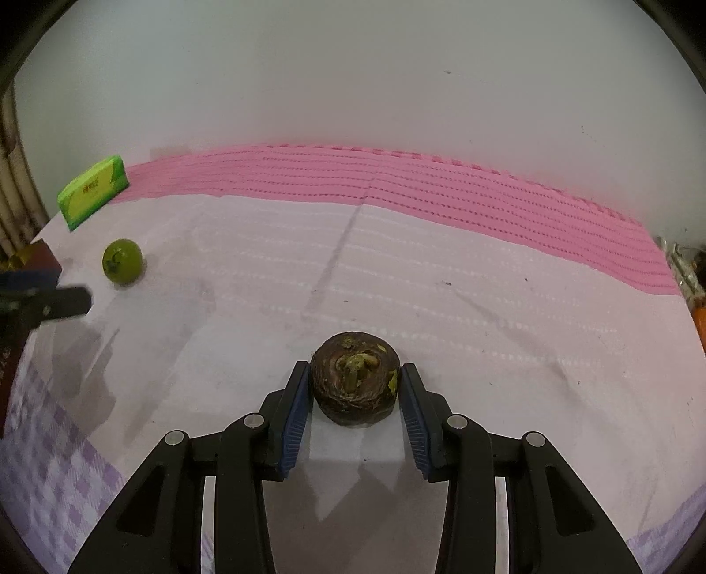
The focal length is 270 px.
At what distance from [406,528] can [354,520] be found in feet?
0.072

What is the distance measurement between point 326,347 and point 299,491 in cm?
6.5

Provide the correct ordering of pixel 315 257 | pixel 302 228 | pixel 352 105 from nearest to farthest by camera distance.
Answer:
pixel 315 257, pixel 302 228, pixel 352 105

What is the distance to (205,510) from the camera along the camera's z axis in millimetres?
80

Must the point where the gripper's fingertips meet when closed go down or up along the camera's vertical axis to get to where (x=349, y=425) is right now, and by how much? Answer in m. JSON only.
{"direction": "down", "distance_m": 0.020}

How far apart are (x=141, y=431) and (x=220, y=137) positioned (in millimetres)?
415

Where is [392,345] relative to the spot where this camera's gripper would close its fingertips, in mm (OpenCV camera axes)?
(19, -13, 11)

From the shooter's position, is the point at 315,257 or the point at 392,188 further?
the point at 392,188

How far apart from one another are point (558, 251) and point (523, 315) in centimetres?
11.3

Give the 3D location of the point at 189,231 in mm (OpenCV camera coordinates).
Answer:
(-148, -61, 207)

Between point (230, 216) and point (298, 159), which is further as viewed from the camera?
point (298, 159)

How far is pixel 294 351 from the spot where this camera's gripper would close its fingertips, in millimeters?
34

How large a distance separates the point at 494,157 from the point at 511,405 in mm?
314

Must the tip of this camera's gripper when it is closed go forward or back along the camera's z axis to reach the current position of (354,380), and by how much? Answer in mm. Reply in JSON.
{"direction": "back", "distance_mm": 25}

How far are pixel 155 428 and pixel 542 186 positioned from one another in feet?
1.513

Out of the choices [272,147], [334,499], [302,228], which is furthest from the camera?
[272,147]

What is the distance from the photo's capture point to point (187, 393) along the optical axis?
0.117m

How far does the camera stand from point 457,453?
65mm

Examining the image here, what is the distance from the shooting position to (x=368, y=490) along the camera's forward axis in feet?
0.306

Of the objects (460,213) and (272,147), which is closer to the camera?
(460,213)

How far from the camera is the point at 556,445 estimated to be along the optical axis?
0.098m

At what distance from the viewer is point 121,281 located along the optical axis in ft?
0.512

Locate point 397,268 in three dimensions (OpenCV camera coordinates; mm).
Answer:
(29, -21, 177)

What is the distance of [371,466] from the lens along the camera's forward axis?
0.101 meters

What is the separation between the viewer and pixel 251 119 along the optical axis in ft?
1.022

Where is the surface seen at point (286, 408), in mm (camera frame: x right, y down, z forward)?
(-23, 37, 85)

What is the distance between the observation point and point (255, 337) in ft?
0.463
